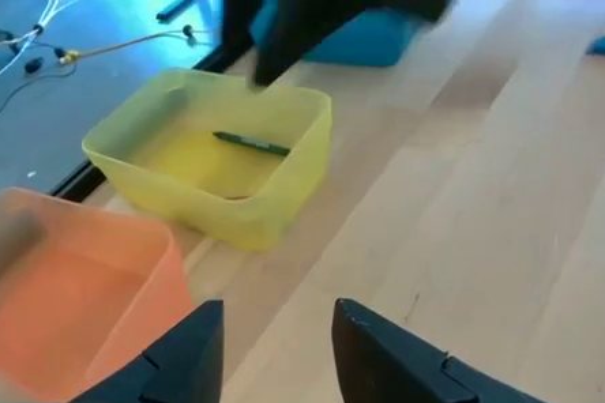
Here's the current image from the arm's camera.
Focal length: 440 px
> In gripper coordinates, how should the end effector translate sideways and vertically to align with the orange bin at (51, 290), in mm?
Move the gripper 172 mm left and 106 mm down.
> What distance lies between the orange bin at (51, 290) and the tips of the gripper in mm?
My estimate: 319 mm.
